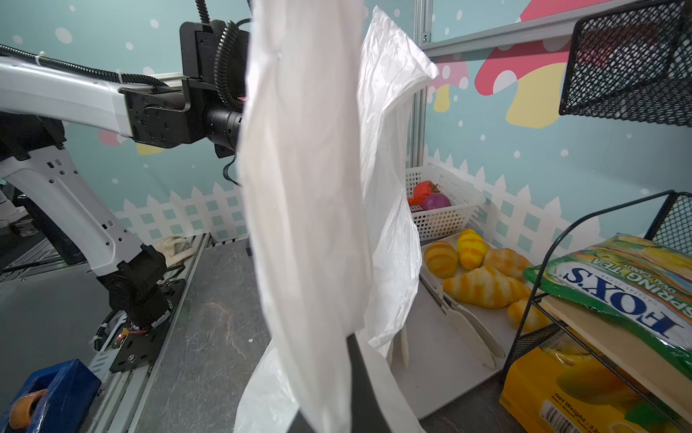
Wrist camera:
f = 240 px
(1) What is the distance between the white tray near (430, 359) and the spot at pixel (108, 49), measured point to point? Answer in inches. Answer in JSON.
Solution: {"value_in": 35.4}
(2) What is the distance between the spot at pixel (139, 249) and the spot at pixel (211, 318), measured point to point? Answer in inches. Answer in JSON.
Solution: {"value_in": 7.2}
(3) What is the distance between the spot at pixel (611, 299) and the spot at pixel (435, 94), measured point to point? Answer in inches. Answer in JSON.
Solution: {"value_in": 25.2}
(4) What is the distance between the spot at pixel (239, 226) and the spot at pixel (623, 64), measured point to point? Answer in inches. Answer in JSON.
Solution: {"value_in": 33.3}
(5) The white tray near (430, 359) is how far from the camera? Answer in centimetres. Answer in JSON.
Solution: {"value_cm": 37.3}
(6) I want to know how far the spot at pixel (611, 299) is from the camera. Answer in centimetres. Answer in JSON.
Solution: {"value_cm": 21.9}
